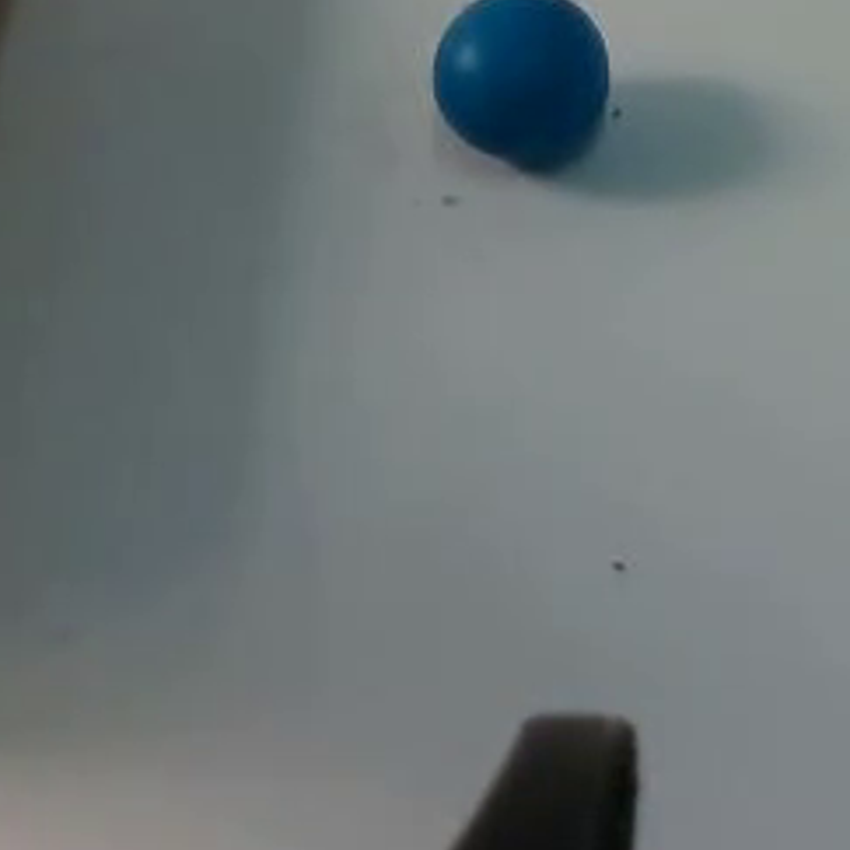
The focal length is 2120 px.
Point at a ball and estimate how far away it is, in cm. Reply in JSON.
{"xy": [522, 71], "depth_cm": 50.6}
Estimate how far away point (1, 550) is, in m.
0.469
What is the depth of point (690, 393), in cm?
48.4
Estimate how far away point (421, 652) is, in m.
0.444
